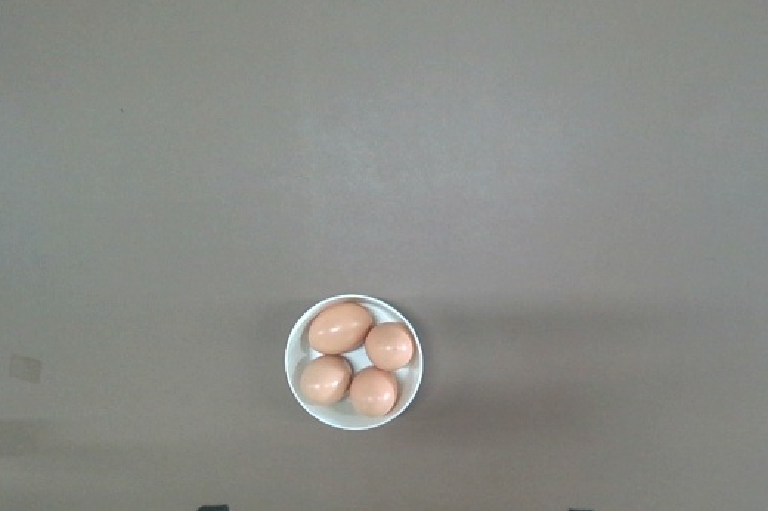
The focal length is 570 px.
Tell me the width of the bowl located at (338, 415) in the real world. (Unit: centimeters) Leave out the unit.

11.9

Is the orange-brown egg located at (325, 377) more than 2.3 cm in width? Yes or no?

yes

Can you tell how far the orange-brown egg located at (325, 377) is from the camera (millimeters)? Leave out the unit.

490

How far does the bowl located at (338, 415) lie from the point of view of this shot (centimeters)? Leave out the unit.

50.1

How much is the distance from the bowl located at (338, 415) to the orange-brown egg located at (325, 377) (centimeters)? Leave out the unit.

3.8

